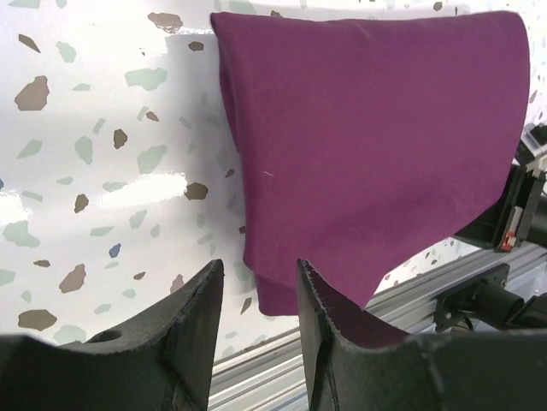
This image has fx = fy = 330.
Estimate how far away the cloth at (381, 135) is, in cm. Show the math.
True span: about 19.6 cm
Endpoints: (368, 21), (396, 266)
Apparent span = sqrt((396 - 368)^2 + (266 - 21)^2) = 247 px
Distance = focal length * true span / apparent span = 330 * 19.6 / 247 = 26.2 cm
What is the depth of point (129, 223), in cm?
23.4
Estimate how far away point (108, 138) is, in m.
0.211
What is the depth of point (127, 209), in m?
0.230
